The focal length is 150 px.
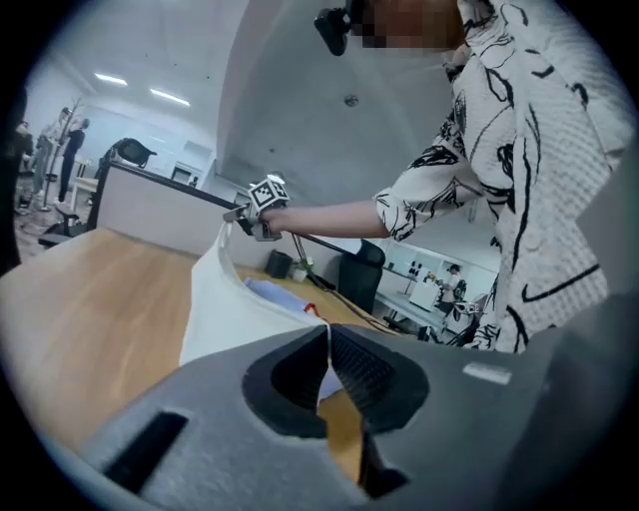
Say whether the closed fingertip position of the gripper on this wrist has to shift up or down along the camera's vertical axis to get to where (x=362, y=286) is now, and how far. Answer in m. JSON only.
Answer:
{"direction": "down", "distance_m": 0.226}

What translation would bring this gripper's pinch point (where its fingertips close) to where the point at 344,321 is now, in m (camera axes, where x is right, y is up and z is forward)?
(0.071, -0.227, 0.457)

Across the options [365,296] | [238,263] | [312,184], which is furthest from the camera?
[312,184]

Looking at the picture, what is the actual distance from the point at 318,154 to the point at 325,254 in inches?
156.62

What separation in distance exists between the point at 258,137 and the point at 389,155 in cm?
360.9

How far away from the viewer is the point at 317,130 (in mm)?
2934

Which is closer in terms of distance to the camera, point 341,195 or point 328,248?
point 328,248

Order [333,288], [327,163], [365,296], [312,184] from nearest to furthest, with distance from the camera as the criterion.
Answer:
[333,288] < [365,296] < [327,163] < [312,184]

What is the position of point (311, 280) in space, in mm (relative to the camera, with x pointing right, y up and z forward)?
(-90, -187, 950)

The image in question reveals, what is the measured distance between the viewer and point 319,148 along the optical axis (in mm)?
3583

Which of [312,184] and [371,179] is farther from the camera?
[312,184]

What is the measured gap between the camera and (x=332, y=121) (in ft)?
8.435

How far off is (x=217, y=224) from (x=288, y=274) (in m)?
0.459

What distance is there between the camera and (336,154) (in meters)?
3.635

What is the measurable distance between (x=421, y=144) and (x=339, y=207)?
3433mm

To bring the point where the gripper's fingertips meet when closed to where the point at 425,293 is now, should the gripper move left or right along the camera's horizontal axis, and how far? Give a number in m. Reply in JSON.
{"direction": "right", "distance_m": 1.105}

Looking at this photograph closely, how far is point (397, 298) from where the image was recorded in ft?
5.089

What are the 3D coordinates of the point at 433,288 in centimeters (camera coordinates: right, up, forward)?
(118.9, -40.7, 141.9)

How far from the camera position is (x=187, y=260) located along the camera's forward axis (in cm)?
46.1

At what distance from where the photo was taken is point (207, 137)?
10.153ft

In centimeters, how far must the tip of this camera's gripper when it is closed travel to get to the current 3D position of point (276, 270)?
65.9

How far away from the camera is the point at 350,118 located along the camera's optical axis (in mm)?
2378

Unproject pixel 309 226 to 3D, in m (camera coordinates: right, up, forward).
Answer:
(-0.040, 0.065, 0.374)

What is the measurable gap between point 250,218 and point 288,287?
41.1 centimetres

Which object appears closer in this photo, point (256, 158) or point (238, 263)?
point (238, 263)

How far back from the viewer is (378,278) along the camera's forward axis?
4.246ft

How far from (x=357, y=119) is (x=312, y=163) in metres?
2.273
